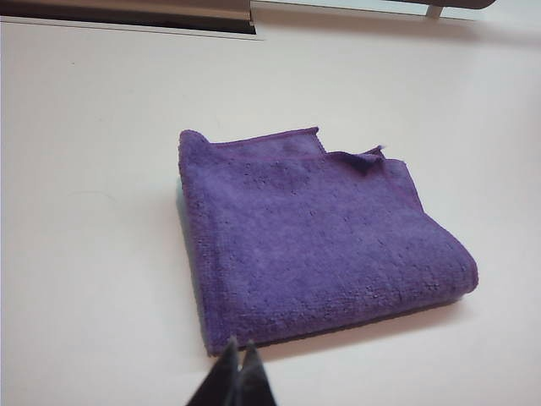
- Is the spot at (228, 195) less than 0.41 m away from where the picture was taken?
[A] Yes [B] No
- [A] Yes
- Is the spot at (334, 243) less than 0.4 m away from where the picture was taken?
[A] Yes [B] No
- [A] Yes
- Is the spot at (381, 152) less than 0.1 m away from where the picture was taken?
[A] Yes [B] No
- [B] No
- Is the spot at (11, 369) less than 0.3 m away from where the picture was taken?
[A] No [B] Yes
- [B] Yes
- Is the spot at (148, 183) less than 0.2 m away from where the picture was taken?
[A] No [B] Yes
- [A] No
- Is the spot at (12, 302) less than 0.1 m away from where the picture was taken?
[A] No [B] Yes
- [A] No
